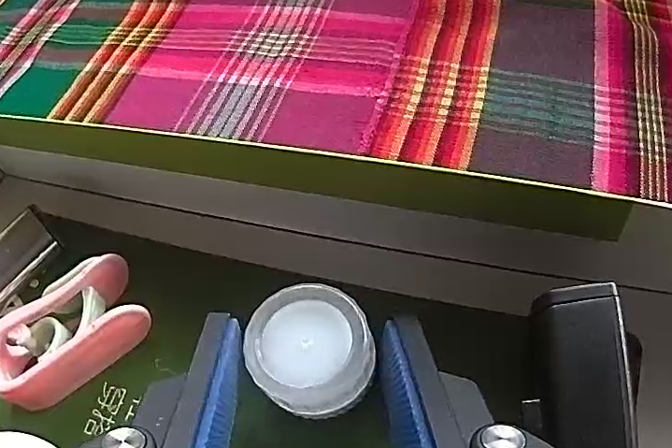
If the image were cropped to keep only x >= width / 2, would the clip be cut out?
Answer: Yes.
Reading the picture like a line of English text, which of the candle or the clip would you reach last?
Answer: The candle.
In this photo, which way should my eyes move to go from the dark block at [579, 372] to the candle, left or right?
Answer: Left.
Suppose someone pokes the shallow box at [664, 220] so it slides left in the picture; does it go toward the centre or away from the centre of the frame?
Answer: Toward the centre.
